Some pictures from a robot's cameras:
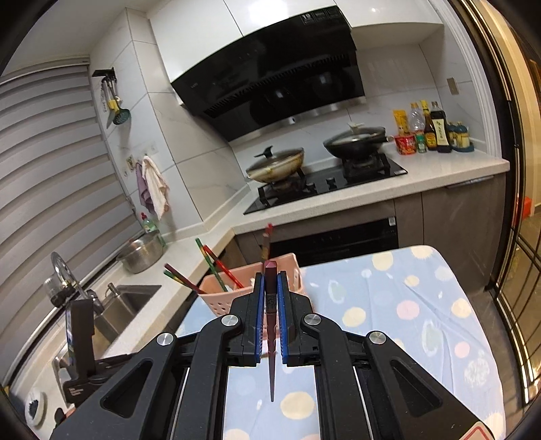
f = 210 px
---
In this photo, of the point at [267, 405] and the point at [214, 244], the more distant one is the point at [214, 244].
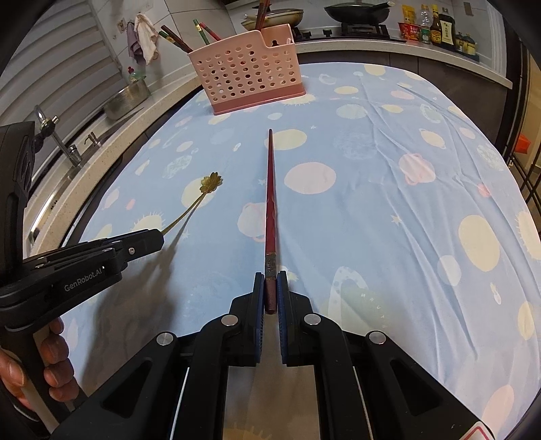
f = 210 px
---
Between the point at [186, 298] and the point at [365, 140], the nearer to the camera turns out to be the point at [186, 298].
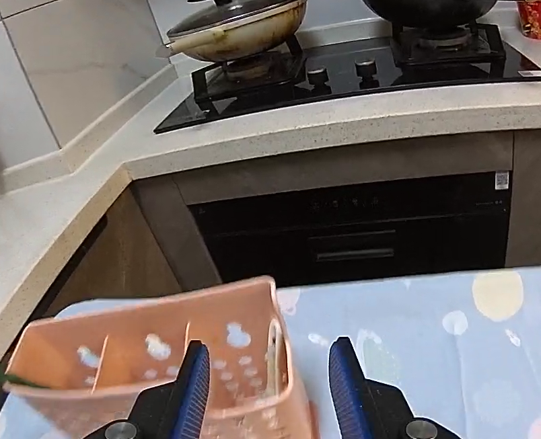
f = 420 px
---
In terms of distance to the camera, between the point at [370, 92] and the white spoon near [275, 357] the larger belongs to the point at [370, 92].
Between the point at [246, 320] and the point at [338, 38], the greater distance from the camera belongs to the point at [338, 38].
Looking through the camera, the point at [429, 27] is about 0.732 meters away.
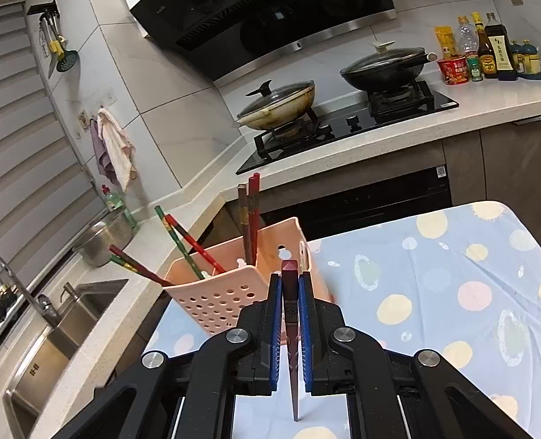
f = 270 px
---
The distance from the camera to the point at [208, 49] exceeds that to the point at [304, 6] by 0.179 meters.
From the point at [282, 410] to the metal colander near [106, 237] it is 0.809 meters.
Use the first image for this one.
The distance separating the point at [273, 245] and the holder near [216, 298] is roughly 0.578 meters.
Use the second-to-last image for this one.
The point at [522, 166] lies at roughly 0.596 meters from the camera.
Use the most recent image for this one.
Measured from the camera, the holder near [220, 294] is 0.302 meters away.
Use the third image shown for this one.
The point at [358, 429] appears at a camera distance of 0.081 meters.
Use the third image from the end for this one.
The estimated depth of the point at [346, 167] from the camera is 0.188 meters.
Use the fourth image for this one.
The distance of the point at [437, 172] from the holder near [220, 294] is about 0.651 meters.
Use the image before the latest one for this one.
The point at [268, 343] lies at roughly 0.263 meters from the camera.
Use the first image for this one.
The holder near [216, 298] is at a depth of 0.344 meters.
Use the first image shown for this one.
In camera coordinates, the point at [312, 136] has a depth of 1.169 meters.
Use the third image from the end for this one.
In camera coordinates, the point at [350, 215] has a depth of 0.156 meters.
